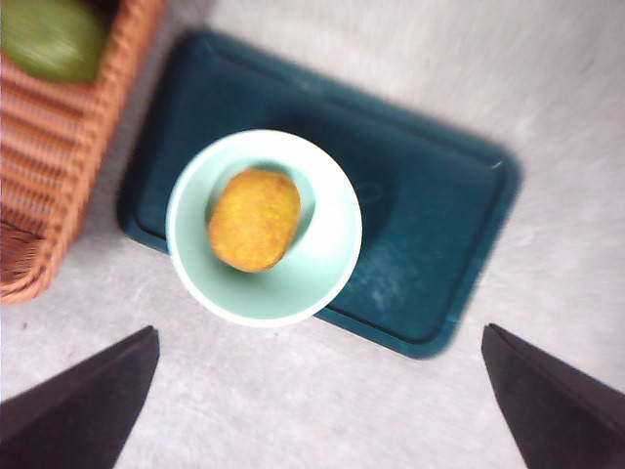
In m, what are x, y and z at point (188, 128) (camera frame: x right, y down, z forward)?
(-0.097, -0.077, 0.325)

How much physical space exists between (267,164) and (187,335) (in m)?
0.147

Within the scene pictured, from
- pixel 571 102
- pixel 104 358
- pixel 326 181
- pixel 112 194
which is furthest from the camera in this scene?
pixel 112 194

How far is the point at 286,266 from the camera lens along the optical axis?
0.315 metres

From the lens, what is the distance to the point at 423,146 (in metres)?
0.315

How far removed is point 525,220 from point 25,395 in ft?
1.022

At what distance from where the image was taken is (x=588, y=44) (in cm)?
30.7

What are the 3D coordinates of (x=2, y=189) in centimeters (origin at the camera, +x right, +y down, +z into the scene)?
(-23.5, -3.3, 32.6)

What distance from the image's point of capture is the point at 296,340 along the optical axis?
33.3 cm

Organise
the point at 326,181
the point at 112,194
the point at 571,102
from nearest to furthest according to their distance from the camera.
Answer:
the point at 326,181 → the point at 571,102 → the point at 112,194

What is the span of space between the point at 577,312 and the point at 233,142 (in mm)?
268

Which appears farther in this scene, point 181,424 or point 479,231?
point 181,424

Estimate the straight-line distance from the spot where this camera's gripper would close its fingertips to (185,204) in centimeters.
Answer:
18.3

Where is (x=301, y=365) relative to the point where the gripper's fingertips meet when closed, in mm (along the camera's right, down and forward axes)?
(-15, 71, 210)

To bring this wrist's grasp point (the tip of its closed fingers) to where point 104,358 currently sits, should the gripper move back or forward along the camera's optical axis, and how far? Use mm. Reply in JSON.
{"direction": "back", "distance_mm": 22}

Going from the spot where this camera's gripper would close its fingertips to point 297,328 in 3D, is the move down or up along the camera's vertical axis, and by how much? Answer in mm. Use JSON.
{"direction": "down", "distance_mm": 43}

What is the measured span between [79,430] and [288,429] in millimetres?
270

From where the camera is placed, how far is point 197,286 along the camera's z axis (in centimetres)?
27.8

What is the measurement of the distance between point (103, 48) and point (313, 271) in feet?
0.645

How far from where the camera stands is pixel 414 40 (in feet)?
1.029

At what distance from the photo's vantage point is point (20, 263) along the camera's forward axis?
0.289m

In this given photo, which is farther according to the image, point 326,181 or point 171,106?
point 171,106

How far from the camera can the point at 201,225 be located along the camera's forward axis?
0.959ft

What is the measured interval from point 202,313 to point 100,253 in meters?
0.090

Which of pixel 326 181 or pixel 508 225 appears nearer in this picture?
pixel 326 181

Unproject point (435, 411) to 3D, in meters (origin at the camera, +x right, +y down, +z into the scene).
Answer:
(0.085, 0.132, 0.328)

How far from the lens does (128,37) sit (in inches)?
10.35
